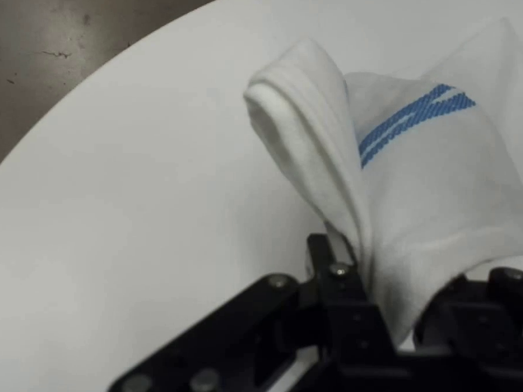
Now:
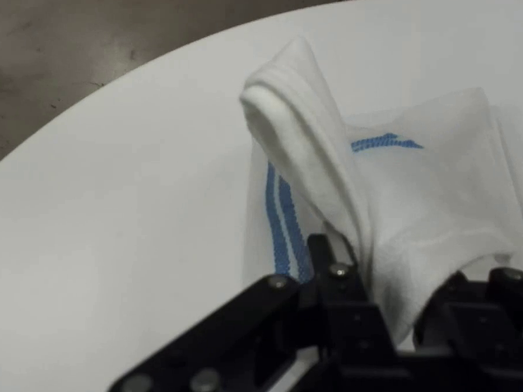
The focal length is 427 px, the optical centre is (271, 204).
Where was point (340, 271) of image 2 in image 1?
on the gripper
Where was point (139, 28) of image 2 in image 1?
out of view
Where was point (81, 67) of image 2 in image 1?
[33, 37]
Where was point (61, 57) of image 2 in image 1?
[9, 28]
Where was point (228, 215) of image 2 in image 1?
[240, 179]
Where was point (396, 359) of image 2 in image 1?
on the gripper
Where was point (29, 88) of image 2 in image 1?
out of view
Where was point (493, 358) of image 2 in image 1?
on the gripper
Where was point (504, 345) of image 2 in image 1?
on the gripper
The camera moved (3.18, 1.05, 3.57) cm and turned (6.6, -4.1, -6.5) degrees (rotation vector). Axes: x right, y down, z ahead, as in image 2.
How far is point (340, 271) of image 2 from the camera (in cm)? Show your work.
Same point in image 1: it moves with the camera, so can't triangulate
Depth: about 12.7 cm
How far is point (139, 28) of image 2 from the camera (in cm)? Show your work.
Same point in image 1: out of view, so can't triangulate
Depth: about 135.4 cm
